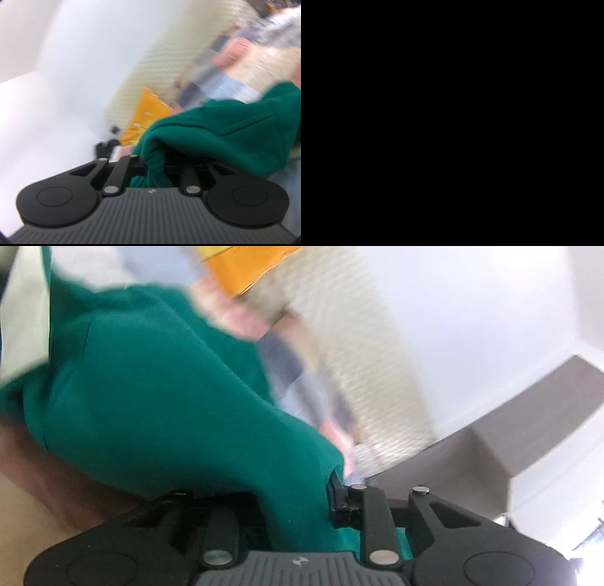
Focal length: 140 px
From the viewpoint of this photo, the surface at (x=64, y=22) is 3.9 feet away.
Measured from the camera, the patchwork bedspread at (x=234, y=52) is 2.0 feet away.
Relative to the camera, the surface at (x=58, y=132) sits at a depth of 4.8 feet.
